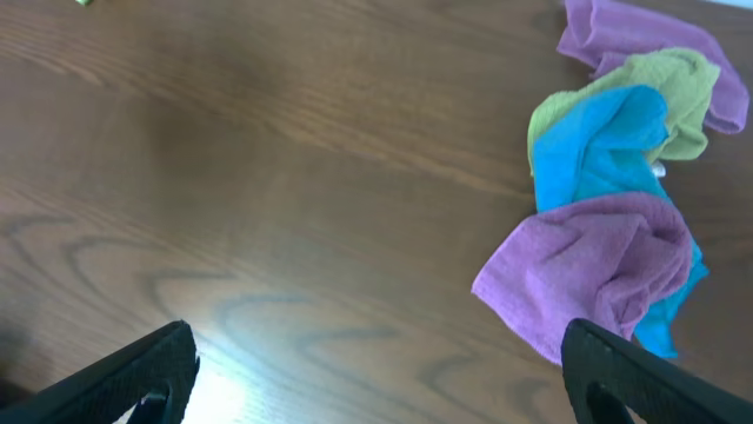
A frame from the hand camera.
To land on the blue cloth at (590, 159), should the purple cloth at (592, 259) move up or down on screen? up
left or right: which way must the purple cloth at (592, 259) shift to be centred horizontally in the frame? left
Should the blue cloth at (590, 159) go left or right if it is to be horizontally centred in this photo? left
